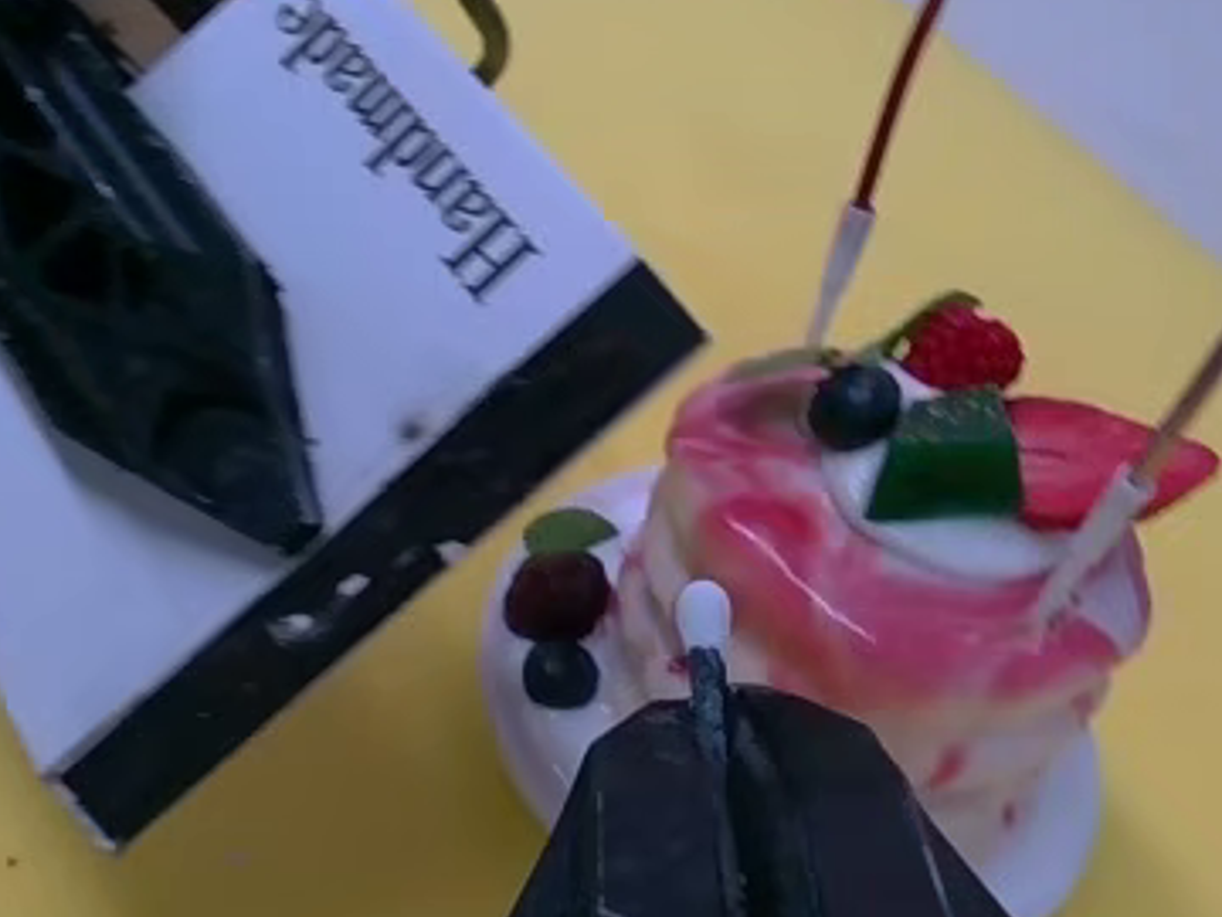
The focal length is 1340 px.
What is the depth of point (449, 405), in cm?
13.8
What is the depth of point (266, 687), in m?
0.141
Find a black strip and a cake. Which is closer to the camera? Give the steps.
Black strip: pixel (622, 344), depth ≈ 13.8 cm
Cake: pixel (880, 500), depth ≈ 20.4 cm
Depths: 13.8 < 20.4
Answer: black strip
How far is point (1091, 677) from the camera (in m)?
0.210
